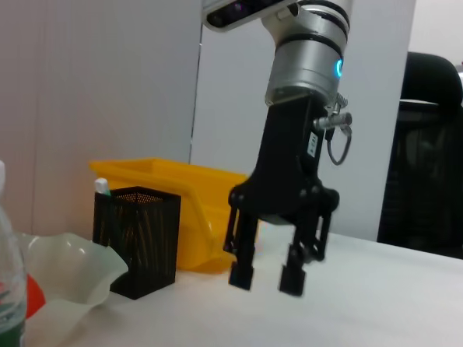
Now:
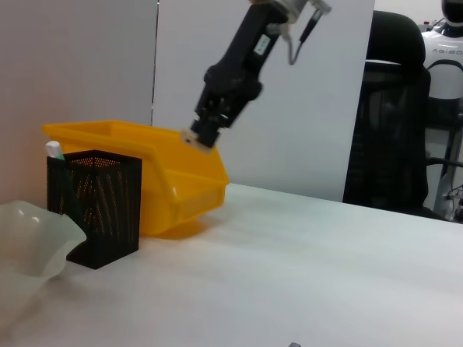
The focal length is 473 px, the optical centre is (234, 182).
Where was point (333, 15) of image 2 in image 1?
[367, 59]
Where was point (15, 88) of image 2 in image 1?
[67, 128]
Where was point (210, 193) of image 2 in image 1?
hidden
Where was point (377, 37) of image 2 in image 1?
[413, 77]
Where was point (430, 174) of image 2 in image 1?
out of view
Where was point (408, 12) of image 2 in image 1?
[444, 53]
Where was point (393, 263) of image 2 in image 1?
[426, 305]
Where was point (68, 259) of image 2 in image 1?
[110, 289]
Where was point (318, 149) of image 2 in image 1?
[352, 188]
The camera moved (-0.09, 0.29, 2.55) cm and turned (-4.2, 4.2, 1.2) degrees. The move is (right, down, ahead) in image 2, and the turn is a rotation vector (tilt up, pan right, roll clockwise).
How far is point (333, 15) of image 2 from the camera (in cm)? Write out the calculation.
Same point in image 1: (367, 59)
Lens distortion: small
With the camera's turn undone = (367, 59) rotated by (4.2, -4.2, -1.2) degrees = (330, 21)
Parallax in y = 21 - 15 = 6 px, too small to triangulate
Estimated depth ≈ 84.8 cm
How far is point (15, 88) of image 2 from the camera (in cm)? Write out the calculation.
Same point in image 1: (67, 128)
Lens distortion: small
With the camera's turn undone = (67, 128) rotated by (4.2, -4.2, -1.2) degrees = (23, 94)
Parallax in x = 23 - 15 = 8 px, too small to triangulate
Estimated depth ≈ 63.0 cm
